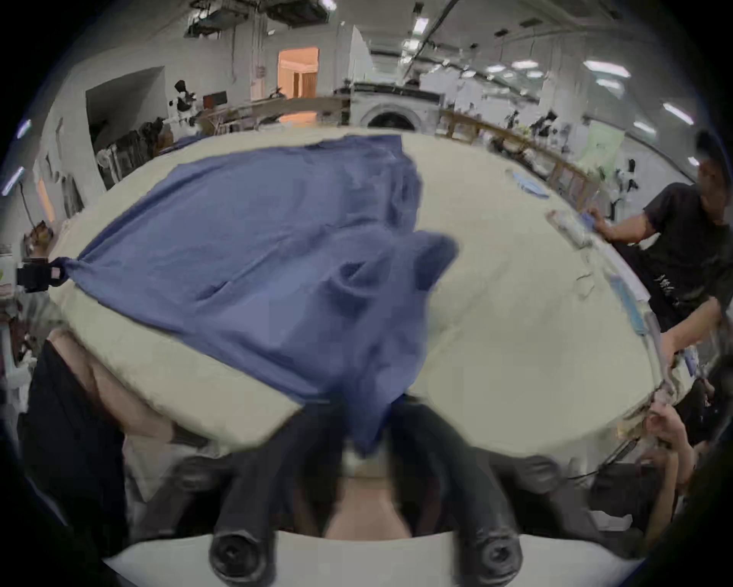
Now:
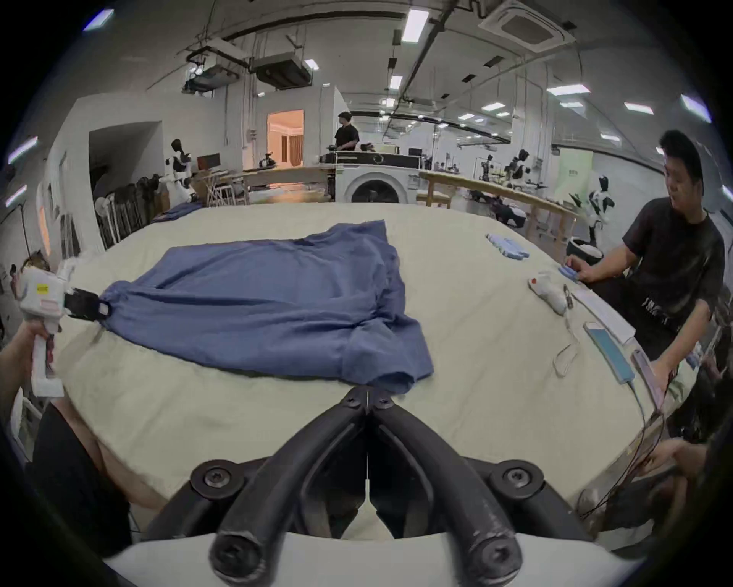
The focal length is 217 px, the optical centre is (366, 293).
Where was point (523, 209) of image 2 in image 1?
[546, 167]
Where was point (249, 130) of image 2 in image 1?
[258, 67]
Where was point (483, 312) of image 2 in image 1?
[502, 224]
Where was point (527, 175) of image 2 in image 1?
[553, 135]
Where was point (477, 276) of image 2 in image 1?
[495, 196]
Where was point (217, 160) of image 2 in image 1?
[224, 98]
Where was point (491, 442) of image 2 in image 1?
[514, 345]
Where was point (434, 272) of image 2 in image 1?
[451, 184]
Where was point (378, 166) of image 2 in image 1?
[397, 97]
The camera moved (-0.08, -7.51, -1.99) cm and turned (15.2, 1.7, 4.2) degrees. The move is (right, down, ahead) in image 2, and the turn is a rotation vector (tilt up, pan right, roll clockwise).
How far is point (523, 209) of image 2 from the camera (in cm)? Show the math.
Match in image 1: (546, 167)
Lens distortion: too large to triangulate
Estimated depth ≈ 350.6 cm
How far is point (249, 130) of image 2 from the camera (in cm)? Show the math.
Match in image 1: (258, 67)
Lens distortion: too large to triangulate
Estimated depth ≈ 433.5 cm
